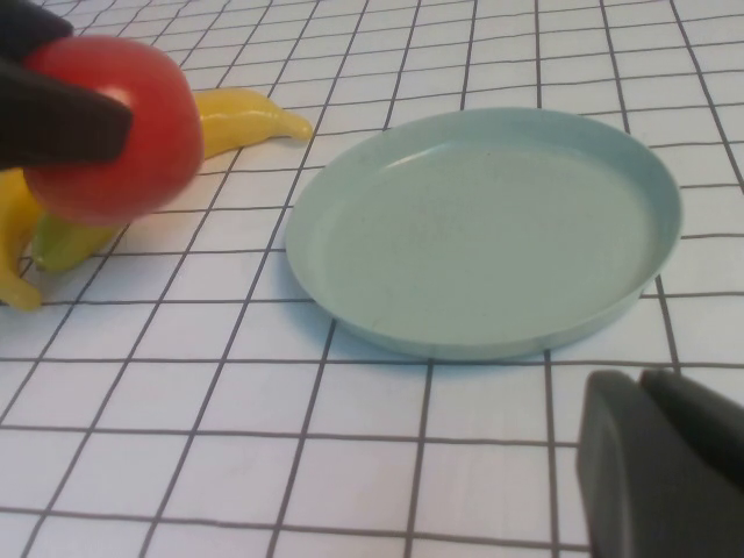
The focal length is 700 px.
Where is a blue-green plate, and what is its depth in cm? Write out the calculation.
Position in the image: (488, 222)
Edge pixels: (286, 234), (679, 234)
Size in pixels = 679 - 286 = 393 px
True size ~ 19.2 cm
Distance from the camera = focal length * true size / size in pixels = 700 * 19.2 / 393 = 34.2 cm
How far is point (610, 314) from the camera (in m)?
0.296
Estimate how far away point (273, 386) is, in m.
0.315
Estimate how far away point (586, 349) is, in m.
0.298
